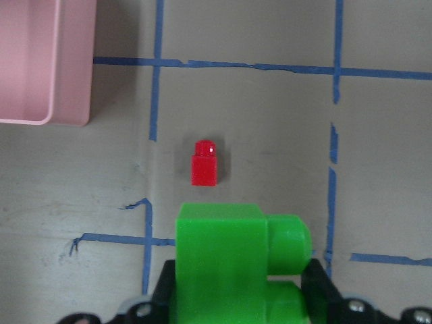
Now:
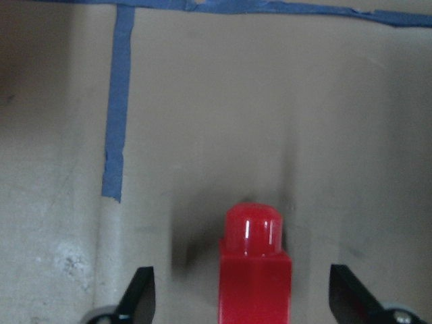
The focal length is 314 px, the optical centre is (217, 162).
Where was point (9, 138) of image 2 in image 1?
[113, 118]
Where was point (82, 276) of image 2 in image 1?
[141, 170]
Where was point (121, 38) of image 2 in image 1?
[155, 78]
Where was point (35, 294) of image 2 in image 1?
[124, 178]
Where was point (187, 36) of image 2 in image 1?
[181, 76]
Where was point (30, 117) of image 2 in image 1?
[121, 110]
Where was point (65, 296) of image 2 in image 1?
[135, 179]
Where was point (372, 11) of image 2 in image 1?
[254, 64]
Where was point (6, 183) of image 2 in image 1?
[112, 135]
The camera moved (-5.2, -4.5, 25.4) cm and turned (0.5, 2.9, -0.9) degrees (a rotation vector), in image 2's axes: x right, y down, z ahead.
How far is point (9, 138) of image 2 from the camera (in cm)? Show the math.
In image 1: (113, 118)
Lens distortion: small
Corrected for the turn = (113, 118) rotated by (-0.5, -2.9, 0.9) degrees = (96, 118)
Shift in x = 96 − 9 = 87 px
Pixels from centre = 96 − 217 = -121 px
Depth = (focal length × move right − pixels from centre × move ahead) ÷ shift = (314 × (-5.2) − (-121) × 25.4) ÷ 87 = (-1632.8 − (-3073.4)) ÷ 87 = 1440.6 ÷ 87 = 16.6 cm
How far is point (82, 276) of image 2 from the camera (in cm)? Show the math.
In image 1: (141, 170)
Lens distortion: small
Corrected for the turn = (141, 170) rotated by (-0.5, -2.9, 0.9) degrees = (124, 172)
Shift in y = 172 − 276 = -104 px
Pixels from centre = 172 − 162 = 10 px
Depth = (focal length × move down − pixels from centre × move ahead) ÷ shift = (314 × (-4.5) − 10 × 25.4) ÷ (-104) = (-1413 − 254) ÷ (-104) = -1667 ÷ (-104) = 16.0 cm
